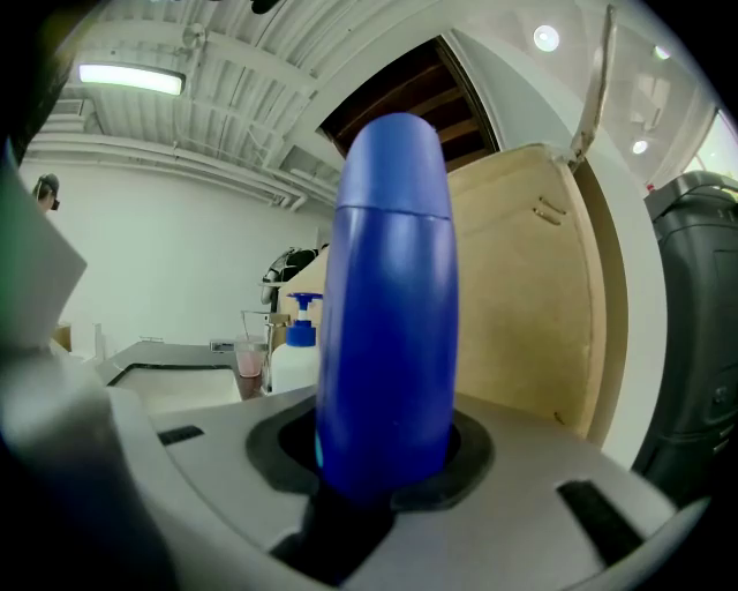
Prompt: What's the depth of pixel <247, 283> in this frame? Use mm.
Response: About 2057 mm

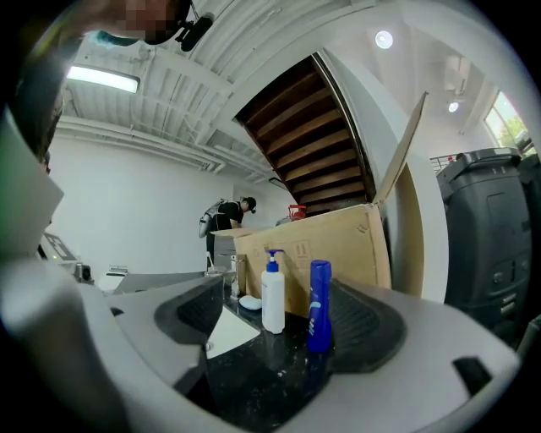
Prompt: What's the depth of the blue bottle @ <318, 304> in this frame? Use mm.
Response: About 185 mm

